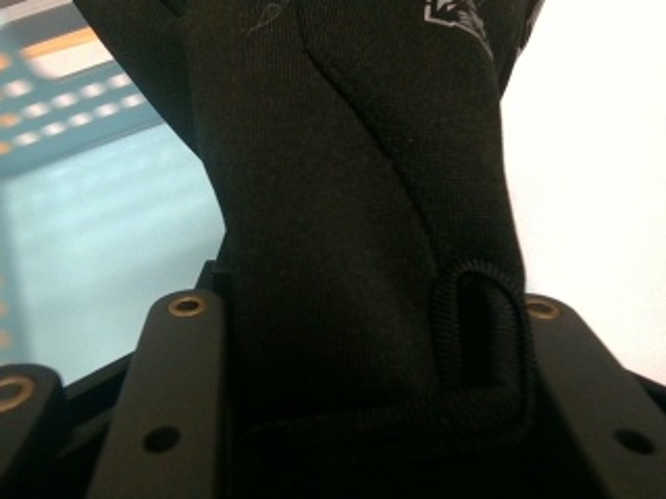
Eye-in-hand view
[request] Which is farther out, the spot at 375,186 or the spot at 646,36?
[reply] The spot at 646,36 is more distant.
[request] Which has the lower depth value, the spot at 15,196 or the spot at 15,61?
[reply] It's the spot at 15,61.
[request] From where this photo was taken, how far away is the spot at 338,356? Round it.
[reply] Estimated at 7 centimetres.
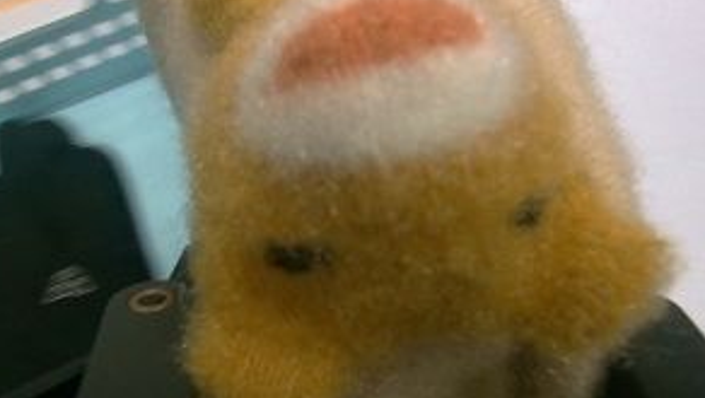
[request] Which is farther out, the spot at 148,189 or the spot at 677,30?
[reply] The spot at 677,30 is more distant.
[request] Which has the lower depth value, the spot at 645,172 or the spot at 39,150?
[reply] It's the spot at 39,150.
[request] From where this photo was taken, how far away is the spot at 153,206? Round it.
[reply] Estimated at 26 centimetres.
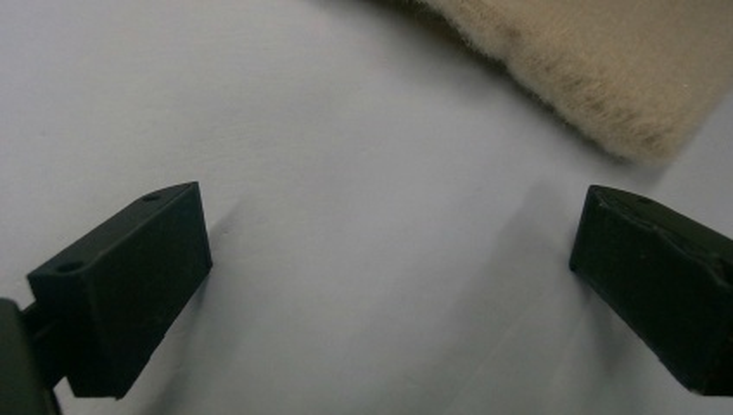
[request] Which is farther out, the spot at 654,341 or the spot at 208,16?
[reply] The spot at 208,16 is more distant.
[request] Which has the lower depth value, the spot at 178,376 or the spot at 38,161?
[reply] It's the spot at 178,376.
[request] From where this photo was taken, how far away is the spot at 621,109? Round it.
[reply] Estimated at 11 centimetres.
